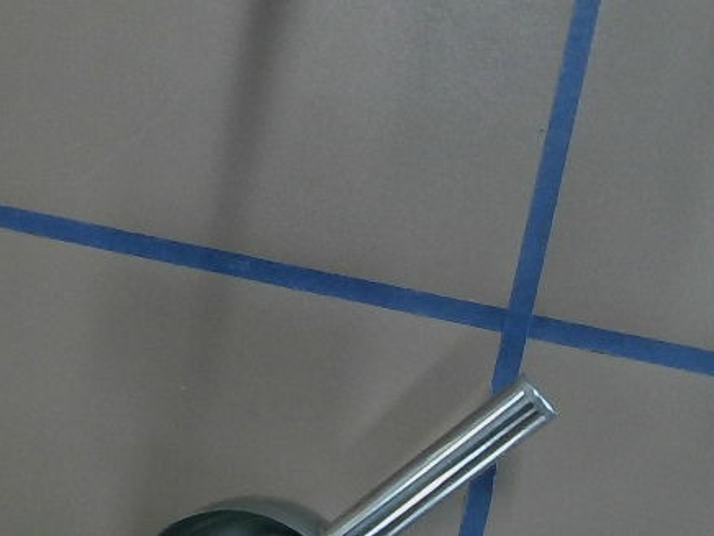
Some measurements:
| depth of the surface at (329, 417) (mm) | 319 |
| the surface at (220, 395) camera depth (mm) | 322 |
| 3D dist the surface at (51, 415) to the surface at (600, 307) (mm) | 239 |
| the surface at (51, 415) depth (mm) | 326 |
